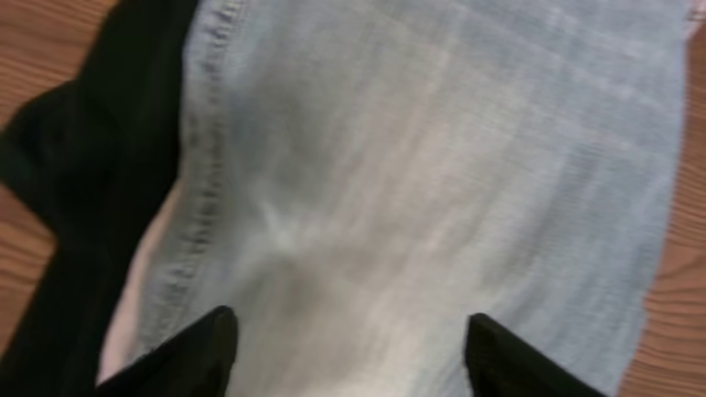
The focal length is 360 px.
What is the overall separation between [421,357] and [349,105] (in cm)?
13.5

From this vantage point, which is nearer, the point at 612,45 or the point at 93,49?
the point at 612,45

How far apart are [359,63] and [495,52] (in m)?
0.060

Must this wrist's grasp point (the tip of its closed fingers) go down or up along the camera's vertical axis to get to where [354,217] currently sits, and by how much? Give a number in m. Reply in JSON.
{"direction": "up", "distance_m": 0.025}

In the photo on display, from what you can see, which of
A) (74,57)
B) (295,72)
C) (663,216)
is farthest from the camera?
(74,57)

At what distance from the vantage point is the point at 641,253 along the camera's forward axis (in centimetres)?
16.8

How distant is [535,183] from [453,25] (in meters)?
0.077

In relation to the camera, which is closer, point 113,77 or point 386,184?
point 386,184

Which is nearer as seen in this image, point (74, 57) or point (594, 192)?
point (594, 192)

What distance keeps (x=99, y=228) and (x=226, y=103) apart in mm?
109

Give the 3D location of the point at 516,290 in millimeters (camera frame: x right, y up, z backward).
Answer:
(75, -42, -165)

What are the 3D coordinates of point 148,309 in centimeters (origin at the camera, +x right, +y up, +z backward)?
(-9.8, -5.2, -16.8)

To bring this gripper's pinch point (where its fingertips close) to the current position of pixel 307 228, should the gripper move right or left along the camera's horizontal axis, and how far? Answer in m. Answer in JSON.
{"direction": "left", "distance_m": 0.021}

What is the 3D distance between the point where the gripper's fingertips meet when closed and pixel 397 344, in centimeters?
10.4

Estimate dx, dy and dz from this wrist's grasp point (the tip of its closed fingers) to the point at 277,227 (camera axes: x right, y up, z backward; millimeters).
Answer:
(-34, 21, -68)

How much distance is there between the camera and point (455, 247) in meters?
0.170

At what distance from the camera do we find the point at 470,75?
0.506 feet

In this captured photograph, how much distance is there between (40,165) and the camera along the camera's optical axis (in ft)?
0.644

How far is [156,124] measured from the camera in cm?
18.5

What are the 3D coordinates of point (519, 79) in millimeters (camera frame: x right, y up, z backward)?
(73, 53, -157)

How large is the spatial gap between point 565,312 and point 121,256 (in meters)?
0.223

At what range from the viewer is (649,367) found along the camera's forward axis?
237mm

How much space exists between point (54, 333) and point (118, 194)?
0.292 feet

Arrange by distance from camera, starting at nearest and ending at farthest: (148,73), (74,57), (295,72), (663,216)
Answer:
1. (295,72)
2. (663,216)
3. (148,73)
4. (74,57)

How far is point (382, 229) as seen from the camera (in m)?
0.170

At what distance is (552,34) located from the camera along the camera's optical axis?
0.160 meters

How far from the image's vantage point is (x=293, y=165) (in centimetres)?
15.6
